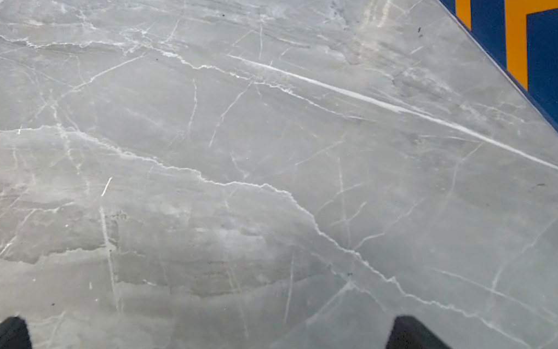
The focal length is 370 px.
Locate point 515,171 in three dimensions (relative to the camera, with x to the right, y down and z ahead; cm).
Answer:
(13.2, -0.4, 24.5)

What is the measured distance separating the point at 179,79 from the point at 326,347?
171mm

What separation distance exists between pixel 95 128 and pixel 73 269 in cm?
8.3

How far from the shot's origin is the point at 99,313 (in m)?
0.161

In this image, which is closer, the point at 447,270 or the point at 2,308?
the point at 2,308

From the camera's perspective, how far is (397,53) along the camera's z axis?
291 mm

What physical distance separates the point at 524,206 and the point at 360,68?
0.398 ft

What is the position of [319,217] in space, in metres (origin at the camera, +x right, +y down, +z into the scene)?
(0.019, 0.020, 0.206)

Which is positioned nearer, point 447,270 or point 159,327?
point 159,327

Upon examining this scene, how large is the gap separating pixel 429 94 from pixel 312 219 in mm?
130

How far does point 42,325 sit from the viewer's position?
15.3 cm

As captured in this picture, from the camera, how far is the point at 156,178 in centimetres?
20.0

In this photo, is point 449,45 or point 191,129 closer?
point 191,129

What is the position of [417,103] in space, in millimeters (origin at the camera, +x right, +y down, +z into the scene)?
(89, -46, 264)

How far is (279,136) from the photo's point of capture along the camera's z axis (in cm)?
23.1

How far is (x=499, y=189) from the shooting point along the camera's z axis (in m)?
0.235

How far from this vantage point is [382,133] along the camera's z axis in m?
0.245

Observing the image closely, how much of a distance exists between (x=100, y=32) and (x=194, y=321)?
21.1 centimetres

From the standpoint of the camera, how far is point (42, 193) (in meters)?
0.183

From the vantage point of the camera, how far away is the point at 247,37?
27.7 centimetres

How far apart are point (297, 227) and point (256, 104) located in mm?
83

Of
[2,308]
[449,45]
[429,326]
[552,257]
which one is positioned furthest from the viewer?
[449,45]

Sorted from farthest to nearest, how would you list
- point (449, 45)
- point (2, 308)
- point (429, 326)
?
point (449, 45) → point (429, 326) → point (2, 308)
